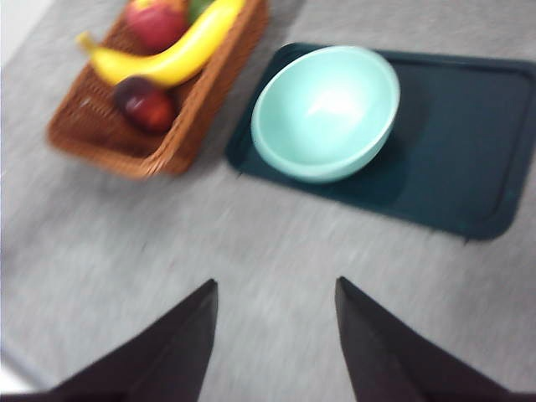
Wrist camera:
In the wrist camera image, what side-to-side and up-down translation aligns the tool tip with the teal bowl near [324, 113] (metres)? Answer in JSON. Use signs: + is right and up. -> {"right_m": 0.048, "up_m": 0.018}
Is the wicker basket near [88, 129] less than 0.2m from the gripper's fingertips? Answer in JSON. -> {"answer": false}
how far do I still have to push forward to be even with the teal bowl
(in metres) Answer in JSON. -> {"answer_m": 0.266}
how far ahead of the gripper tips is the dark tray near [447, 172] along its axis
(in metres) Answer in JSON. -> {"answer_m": 0.193}
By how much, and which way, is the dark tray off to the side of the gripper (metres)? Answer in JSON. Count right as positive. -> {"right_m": 0.141}
